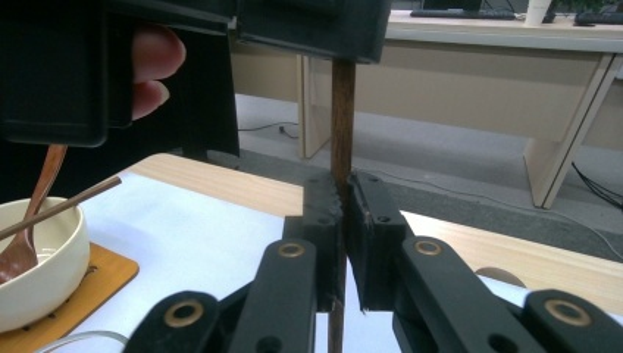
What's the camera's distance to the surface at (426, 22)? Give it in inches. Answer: approximately 51.8 inches
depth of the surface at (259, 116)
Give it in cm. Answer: approximately 247.9 centimeters
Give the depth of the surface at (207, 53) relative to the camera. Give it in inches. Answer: approximately 52.0 inches
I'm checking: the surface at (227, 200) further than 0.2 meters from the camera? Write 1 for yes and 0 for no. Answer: 1
